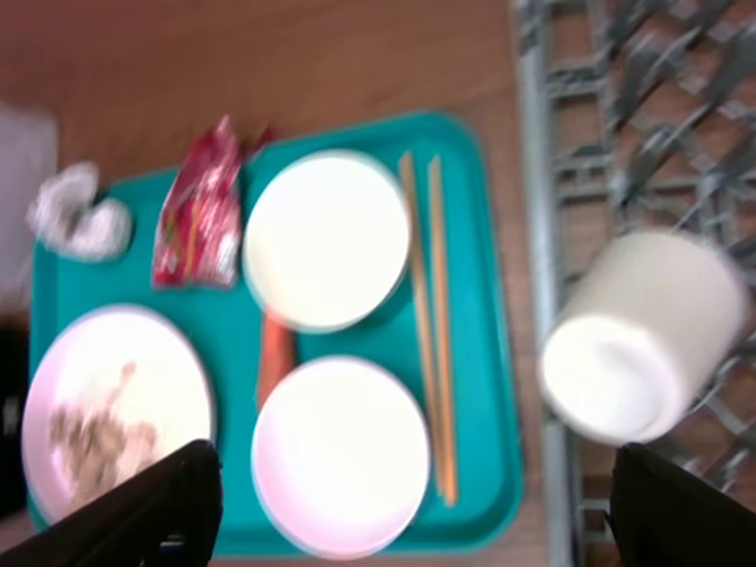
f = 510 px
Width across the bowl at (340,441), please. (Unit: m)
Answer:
0.12 metres
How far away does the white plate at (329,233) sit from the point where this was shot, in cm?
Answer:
36 centimetres
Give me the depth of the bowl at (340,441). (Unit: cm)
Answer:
36 centimetres
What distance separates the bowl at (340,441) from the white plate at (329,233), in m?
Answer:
0.15 metres
